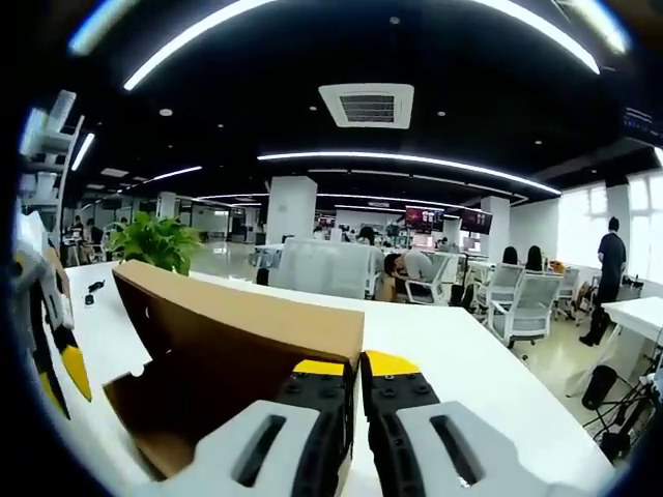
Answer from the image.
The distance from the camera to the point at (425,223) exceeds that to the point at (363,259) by 220 cm.
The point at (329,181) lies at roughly 484 cm from the camera.
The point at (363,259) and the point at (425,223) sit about 253 cm from each other.
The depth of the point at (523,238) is 392 cm.
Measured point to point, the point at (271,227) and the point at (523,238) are 604 cm apart.
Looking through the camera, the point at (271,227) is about 490 cm away.
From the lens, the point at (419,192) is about 466 cm away.
